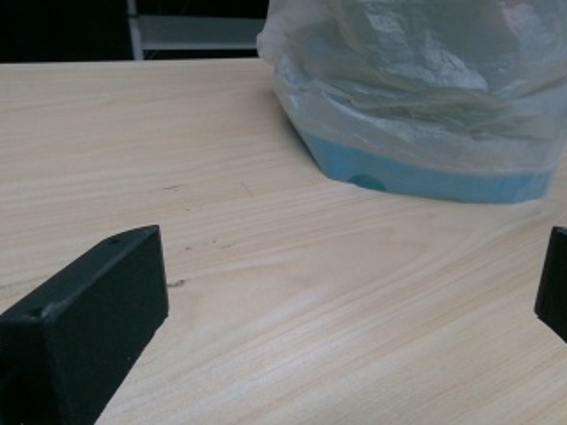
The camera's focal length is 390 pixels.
Input: Taking 0.44 m as the threshold, is the surface at <108, 165> beyond it from the camera?
Output: no
Input: Estimate how far from the lens the surface at <80, 36> is. Answer in a sentence.
Output: That's 1.928 m.
Input: Please report the distance between the lens and the surface at <2, 151>. Answer in a sentence.
Output: That's 0.271 m.
Input: am i right that the surface at <137, 50> is further from camera than the surface at <284, 57>
Output: yes
Input: What is the depth value of the surface at <291, 268>? Answer in a sentence.
Output: The camera is 0.206 m from the surface at <291, 268>.
